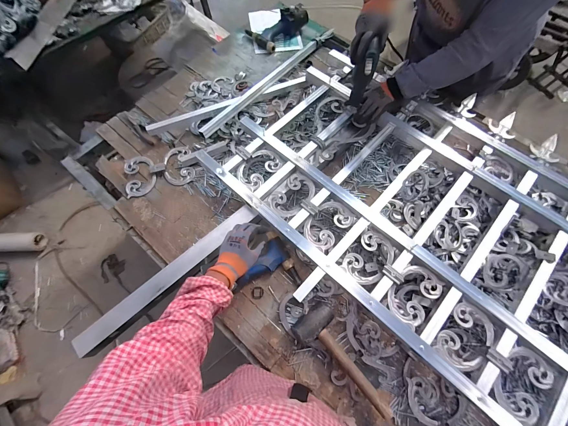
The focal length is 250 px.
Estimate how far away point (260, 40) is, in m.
1.046
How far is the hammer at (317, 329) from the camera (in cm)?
60.1
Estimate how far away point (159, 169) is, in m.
0.833
